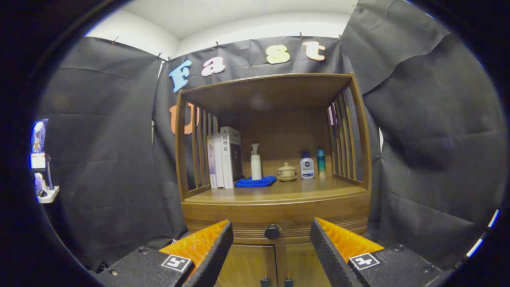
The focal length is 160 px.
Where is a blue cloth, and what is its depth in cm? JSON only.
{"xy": [266, 181], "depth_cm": 65.6}
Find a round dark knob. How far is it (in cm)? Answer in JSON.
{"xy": [271, 232], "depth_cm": 37.7}
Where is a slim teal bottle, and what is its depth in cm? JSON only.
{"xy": [320, 152], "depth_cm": 71.7}
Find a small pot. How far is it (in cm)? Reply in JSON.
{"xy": [286, 174], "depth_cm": 67.7}
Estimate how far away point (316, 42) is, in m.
1.007
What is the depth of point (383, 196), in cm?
89.6
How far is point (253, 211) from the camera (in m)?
0.405
